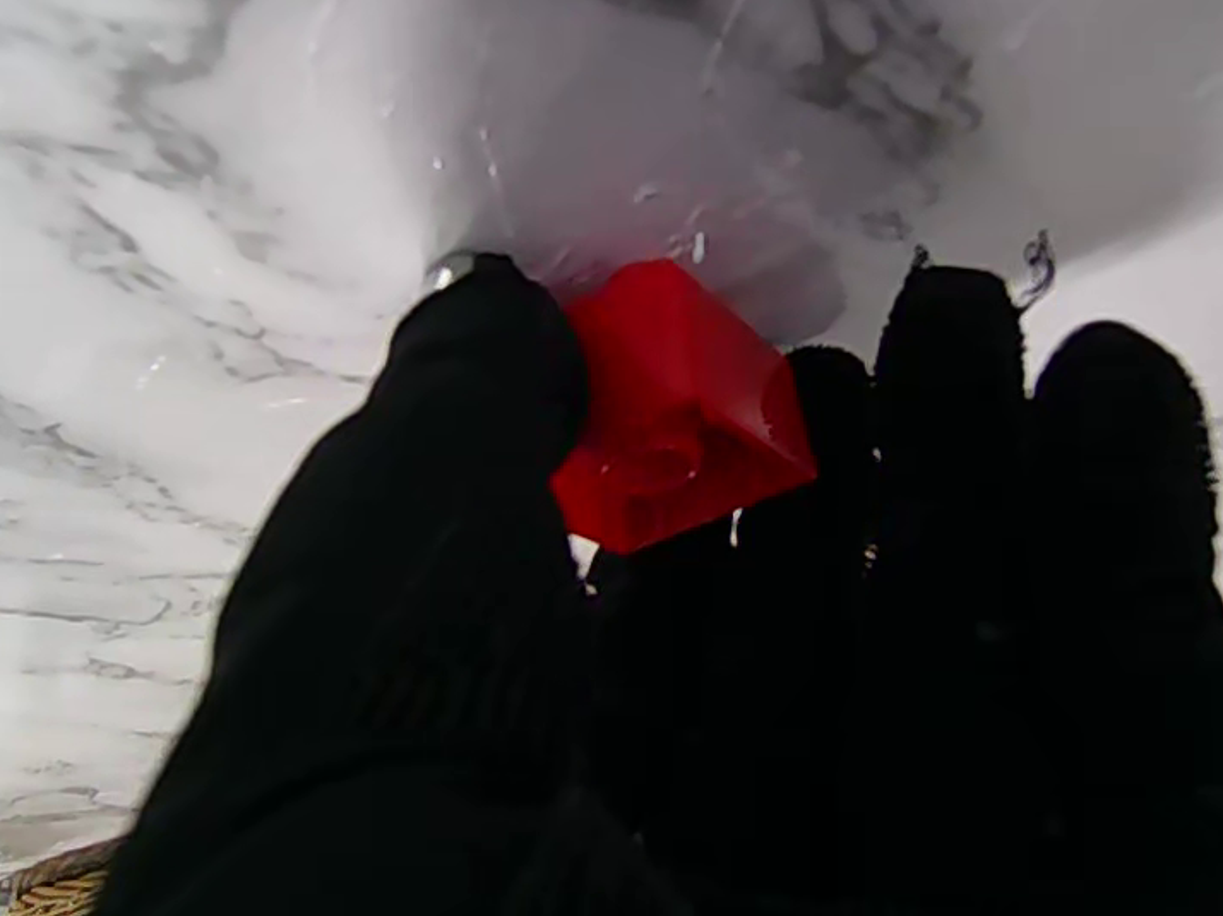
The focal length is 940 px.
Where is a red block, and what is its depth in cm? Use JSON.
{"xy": [691, 447], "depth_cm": 11.0}
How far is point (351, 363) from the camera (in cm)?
12.4
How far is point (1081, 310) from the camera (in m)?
0.146
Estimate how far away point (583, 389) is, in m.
0.102
